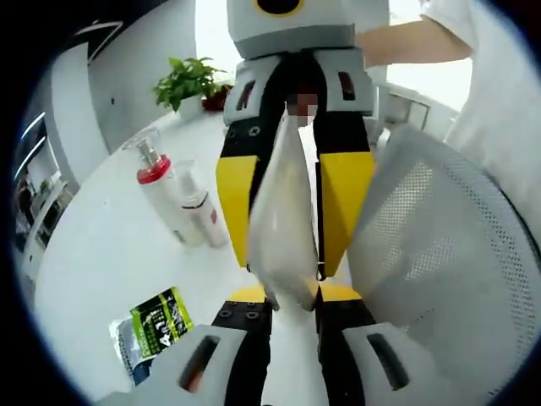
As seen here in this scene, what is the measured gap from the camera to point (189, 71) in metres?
0.573

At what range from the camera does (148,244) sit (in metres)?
0.227

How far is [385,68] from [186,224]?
2.443 metres

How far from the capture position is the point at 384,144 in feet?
2.848

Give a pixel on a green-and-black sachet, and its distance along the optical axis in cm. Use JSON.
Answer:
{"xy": [156, 326], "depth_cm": 13.8}

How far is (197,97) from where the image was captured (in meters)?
0.674

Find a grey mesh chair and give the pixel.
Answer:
(439, 254)

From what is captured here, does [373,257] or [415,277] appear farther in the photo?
[373,257]

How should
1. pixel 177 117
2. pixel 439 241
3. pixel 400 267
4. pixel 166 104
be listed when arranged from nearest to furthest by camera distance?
pixel 439 241
pixel 400 267
pixel 166 104
pixel 177 117

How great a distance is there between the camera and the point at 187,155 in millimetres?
440

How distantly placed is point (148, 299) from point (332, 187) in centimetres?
26.3

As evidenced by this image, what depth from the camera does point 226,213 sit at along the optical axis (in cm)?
7.5

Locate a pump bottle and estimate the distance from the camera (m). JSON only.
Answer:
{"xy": [161, 194], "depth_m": 0.157}

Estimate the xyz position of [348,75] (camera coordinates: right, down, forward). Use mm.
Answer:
(33, -71, 73)

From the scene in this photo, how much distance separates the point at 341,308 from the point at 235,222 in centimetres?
6.7

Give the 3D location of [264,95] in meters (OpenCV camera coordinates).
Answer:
(-0.012, -0.059, 0.080)

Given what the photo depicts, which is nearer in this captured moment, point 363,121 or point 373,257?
point 363,121

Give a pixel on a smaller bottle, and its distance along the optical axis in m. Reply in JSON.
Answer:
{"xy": [202, 216], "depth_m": 0.180}

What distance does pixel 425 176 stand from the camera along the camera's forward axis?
0.152 meters

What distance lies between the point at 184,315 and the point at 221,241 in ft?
0.362

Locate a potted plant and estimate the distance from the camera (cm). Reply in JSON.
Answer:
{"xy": [190, 80], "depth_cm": 57.2}

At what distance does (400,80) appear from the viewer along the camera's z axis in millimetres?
1484
